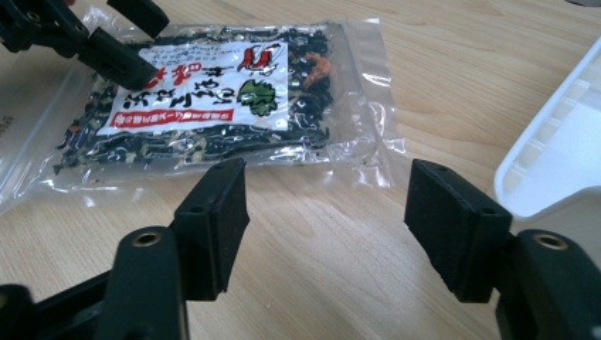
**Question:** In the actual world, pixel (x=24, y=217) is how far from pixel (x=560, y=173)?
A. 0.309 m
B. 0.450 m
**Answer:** A

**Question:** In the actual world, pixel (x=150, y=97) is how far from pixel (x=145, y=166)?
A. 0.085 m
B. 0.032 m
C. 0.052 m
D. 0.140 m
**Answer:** C

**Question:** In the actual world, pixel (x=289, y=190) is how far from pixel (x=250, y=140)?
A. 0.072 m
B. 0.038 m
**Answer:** B

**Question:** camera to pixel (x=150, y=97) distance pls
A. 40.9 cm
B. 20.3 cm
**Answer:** B

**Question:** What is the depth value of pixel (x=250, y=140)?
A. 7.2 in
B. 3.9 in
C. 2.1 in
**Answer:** A

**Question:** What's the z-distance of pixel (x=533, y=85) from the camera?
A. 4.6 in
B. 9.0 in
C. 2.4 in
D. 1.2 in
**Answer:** B

